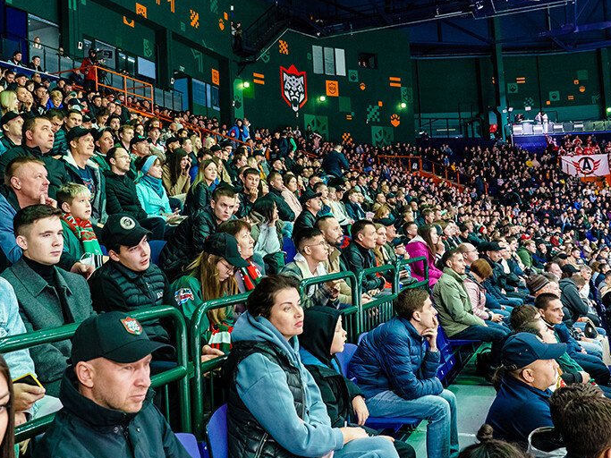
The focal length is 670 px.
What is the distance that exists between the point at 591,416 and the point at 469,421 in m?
2.84

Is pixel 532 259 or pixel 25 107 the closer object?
pixel 25 107

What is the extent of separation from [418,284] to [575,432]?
457 centimetres

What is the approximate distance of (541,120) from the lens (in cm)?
3278

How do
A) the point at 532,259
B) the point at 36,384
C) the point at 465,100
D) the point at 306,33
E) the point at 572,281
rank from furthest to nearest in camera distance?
the point at 465,100, the point at 306,33, the point at 532,259, the point at 572,281, the point at 36,384

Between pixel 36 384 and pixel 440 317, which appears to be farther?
pixel 440 317

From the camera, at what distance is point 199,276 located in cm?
407

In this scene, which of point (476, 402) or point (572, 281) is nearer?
point (476, 402)

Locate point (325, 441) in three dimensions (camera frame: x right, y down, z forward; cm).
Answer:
(8, 87, 284)

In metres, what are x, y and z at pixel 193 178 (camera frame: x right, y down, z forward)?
(-1.60, -0.72, 9.46)

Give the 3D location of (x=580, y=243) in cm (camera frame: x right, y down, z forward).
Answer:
(798, 40, 2049)

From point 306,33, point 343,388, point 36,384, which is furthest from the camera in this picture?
point 306,33

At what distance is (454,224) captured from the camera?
13.1m

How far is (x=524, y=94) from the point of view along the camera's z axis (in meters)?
34.3

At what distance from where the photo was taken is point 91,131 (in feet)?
21.3

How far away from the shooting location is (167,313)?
2.91m

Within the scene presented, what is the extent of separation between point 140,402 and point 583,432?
1.87m

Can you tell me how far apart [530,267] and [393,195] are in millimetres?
3023

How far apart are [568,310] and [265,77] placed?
1752cm

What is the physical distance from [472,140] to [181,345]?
3058cm

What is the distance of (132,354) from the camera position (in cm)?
204

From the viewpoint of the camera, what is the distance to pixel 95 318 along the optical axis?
6.95 ft

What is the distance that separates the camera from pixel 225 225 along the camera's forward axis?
468 centimetres
